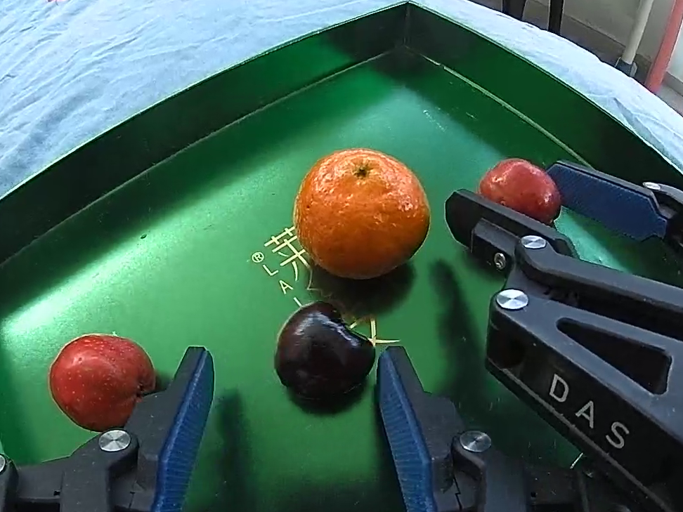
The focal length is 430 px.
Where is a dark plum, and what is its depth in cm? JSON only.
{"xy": [322, 351], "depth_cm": 11.9}
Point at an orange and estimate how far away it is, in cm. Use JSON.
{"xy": [363, 213], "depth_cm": 12.8}
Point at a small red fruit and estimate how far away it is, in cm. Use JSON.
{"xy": [101, 381], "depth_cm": 11.4}
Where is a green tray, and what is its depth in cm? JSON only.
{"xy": [177, 118], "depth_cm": 19.3}
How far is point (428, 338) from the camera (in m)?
0.141
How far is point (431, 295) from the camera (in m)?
0.150
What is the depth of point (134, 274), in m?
0.167
